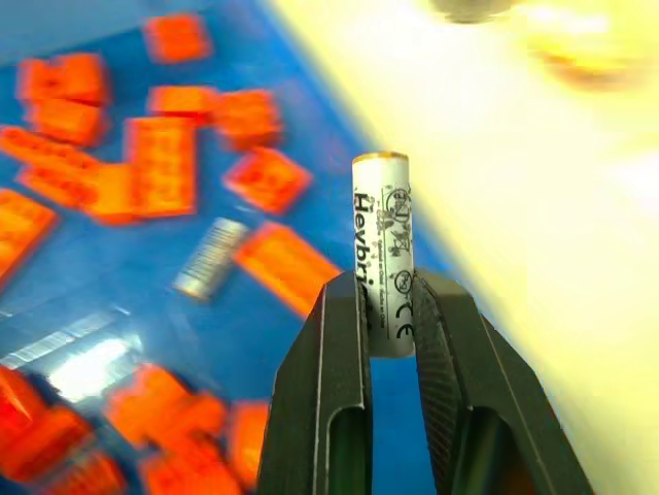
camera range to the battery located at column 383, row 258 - 9 cm
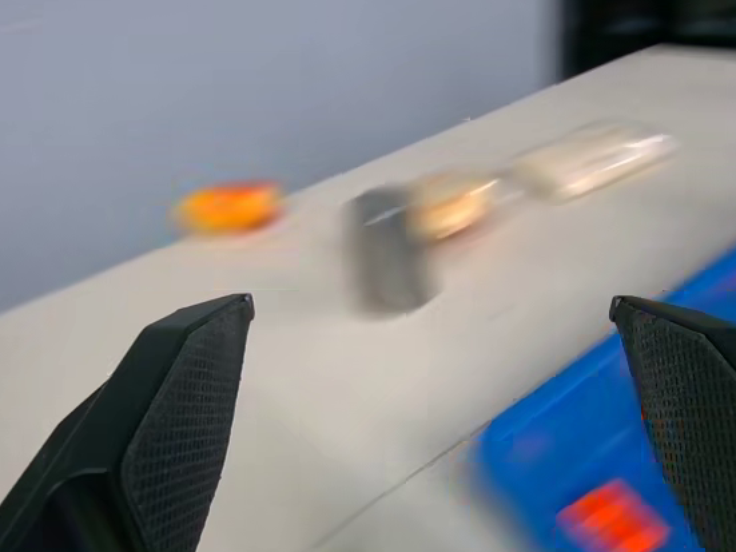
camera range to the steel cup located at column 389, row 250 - 37 cm
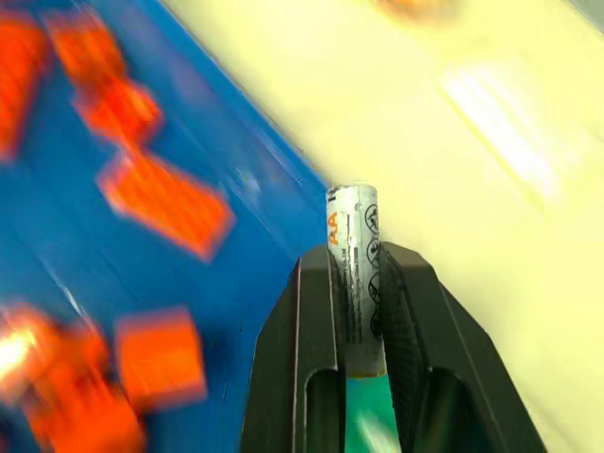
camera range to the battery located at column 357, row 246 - 9 cm
